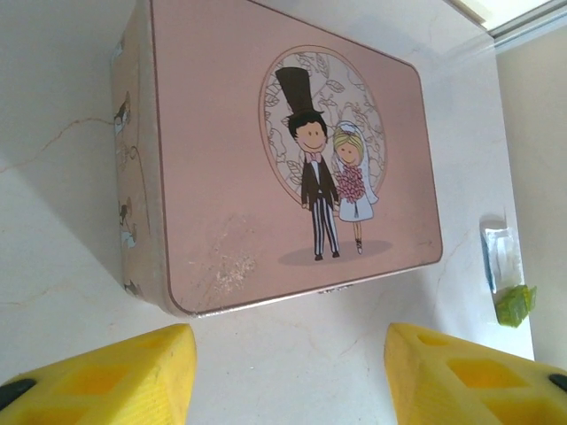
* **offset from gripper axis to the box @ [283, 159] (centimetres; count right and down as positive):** (-0.3, -1.1)
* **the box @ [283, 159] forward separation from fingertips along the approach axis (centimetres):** 12.9
